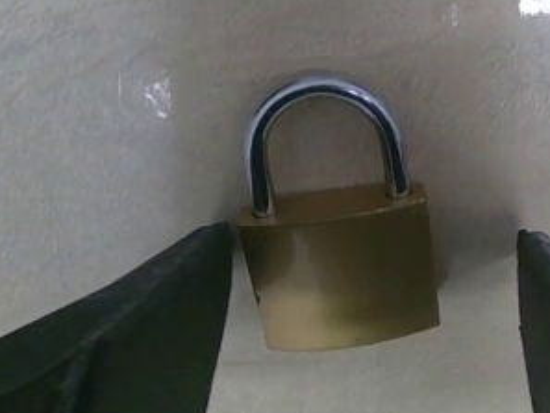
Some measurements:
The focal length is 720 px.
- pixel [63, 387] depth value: 8.0 cm
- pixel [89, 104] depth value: 14.4 cm
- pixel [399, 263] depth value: 14.3 cm
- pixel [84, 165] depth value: 15.1 cm
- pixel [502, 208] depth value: 14.7 cm
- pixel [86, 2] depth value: 13.3 cm
